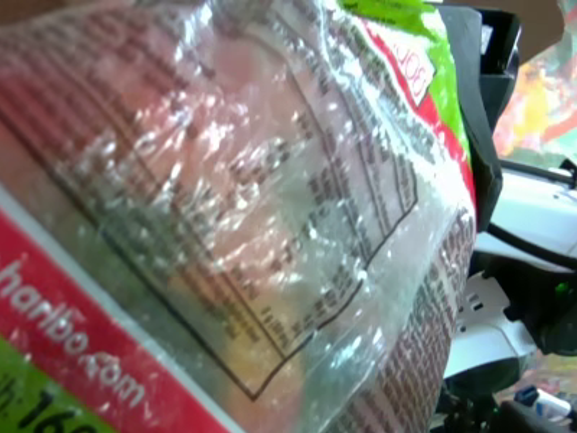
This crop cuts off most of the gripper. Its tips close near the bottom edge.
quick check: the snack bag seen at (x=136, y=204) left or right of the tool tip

left

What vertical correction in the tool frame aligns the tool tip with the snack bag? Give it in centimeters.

up: 5.3

